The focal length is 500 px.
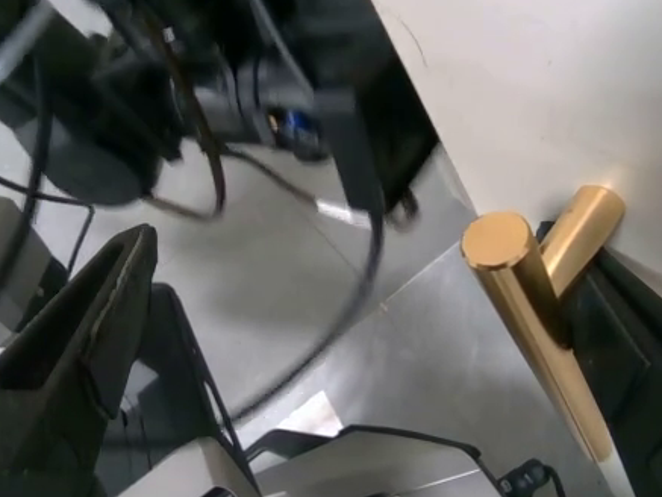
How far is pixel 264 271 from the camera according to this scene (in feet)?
2.557

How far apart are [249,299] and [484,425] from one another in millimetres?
399

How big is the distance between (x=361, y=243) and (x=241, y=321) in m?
0.240

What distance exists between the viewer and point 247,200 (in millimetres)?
691

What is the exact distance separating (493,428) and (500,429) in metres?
0.010

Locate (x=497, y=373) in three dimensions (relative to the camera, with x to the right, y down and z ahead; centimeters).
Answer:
(24.1, 18.2, 72.8)

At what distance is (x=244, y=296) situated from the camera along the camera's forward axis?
2.614ft

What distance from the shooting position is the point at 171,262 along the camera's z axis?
2.350ft

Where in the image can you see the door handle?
(533, 323)

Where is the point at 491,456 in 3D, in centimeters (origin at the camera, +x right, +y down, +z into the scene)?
(21.8, 28.5, 68.1)

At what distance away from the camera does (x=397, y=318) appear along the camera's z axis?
0.872 metres

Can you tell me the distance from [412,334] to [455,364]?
9.5 cm

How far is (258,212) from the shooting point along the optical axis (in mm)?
709

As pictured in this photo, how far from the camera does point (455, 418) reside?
732mm

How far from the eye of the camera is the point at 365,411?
2.705ft
